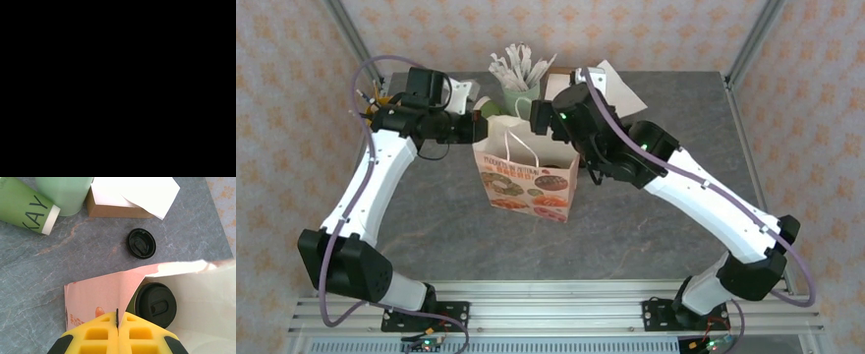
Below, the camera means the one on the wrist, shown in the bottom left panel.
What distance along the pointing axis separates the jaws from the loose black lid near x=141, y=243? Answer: Approximately 341 mm
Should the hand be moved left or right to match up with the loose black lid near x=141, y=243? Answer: Right
